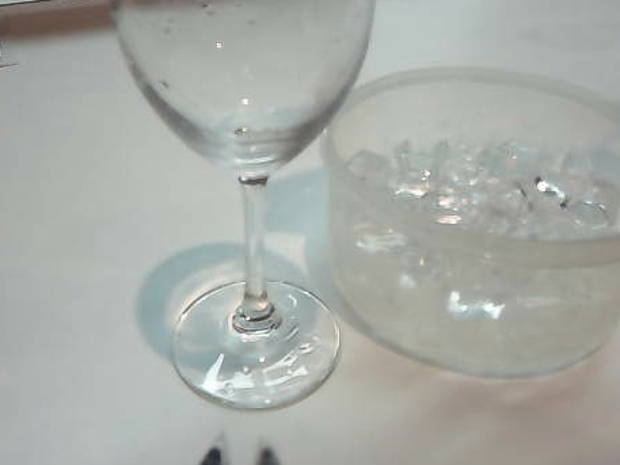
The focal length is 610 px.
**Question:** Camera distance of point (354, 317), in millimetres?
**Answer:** Maybe 288 millimetres.

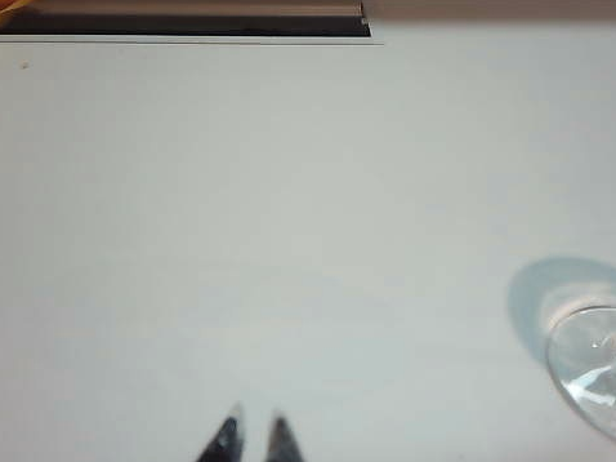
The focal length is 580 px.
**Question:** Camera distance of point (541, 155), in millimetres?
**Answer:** Maybe 381 millimetres.

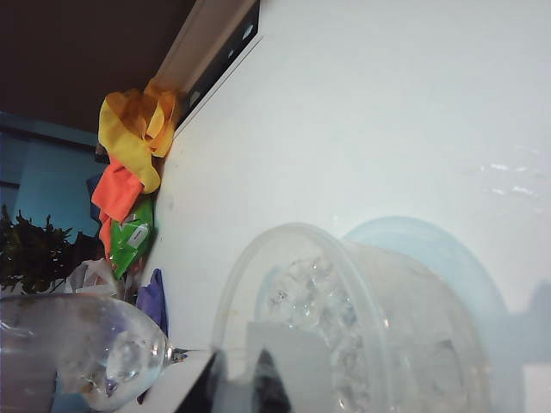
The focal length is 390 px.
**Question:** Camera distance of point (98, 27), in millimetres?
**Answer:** Maybe 679 millimetres.

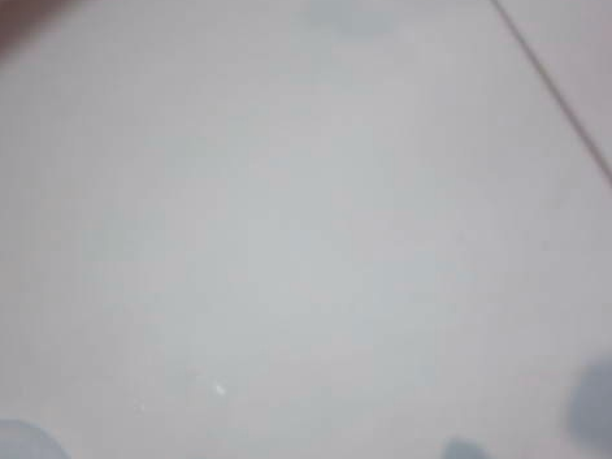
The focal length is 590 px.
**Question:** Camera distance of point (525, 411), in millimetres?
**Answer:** Maybe 196 millimetres.

